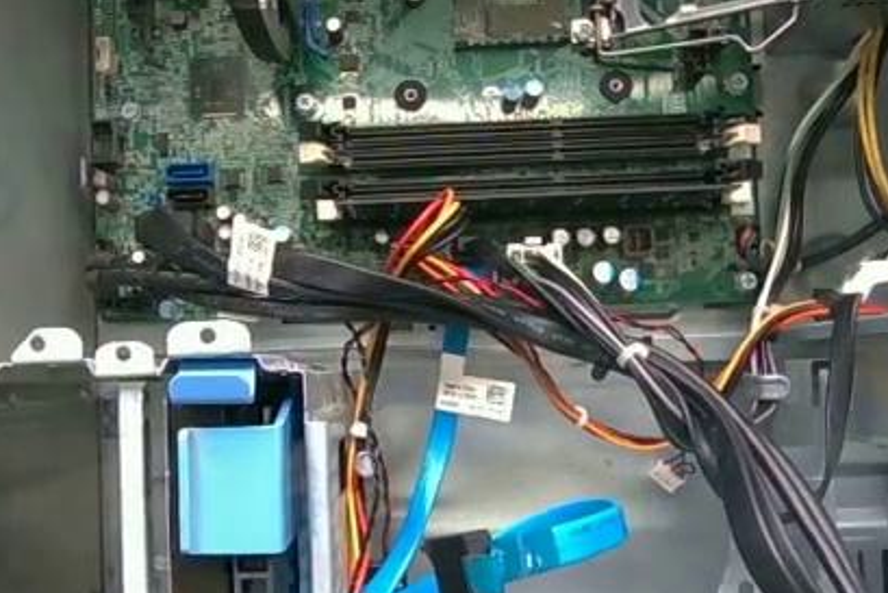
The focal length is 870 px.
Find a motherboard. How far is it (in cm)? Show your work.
Pixel: (361, 16)
Opposite edges: (94, 65), (752, 65)
Apparent size = 752 - 94 = 658 px
Physical size ≈ 24.1 cm
Depth = focal length * physical size / apparent size = 870 * 24.1 / 658 = 31.9 cm
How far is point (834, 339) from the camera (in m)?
0.238
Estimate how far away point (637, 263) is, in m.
0.310
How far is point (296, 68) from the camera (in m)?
0.320
